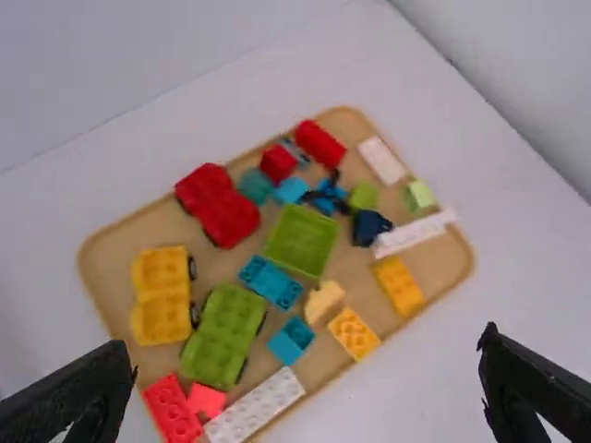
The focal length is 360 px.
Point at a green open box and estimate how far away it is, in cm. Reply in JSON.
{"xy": [302, 240], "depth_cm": 38.7}
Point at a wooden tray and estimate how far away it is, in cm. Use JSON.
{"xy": [106, 234], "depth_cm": 39.2}
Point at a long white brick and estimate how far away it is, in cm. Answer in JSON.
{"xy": [256, 405], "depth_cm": 34.2}
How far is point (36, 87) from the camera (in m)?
0.357
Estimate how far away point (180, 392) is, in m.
0.335
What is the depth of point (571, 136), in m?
0.464
